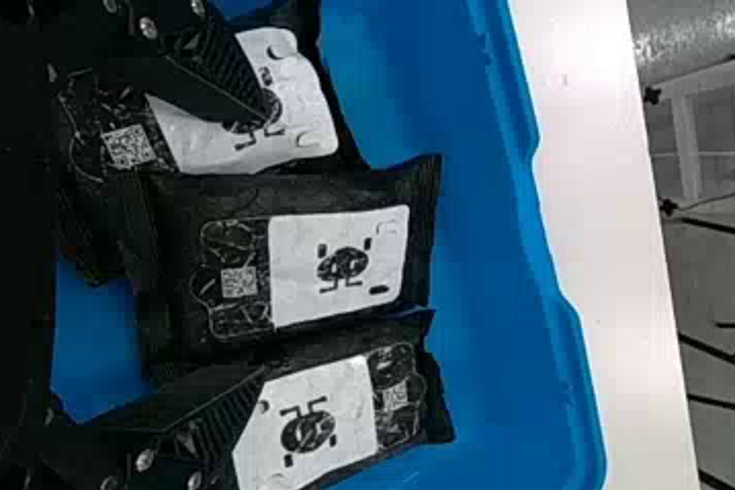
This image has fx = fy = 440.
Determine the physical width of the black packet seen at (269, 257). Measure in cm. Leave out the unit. 7.2
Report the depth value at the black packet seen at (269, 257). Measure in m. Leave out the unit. 0.185
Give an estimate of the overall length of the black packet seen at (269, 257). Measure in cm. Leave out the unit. 13.1
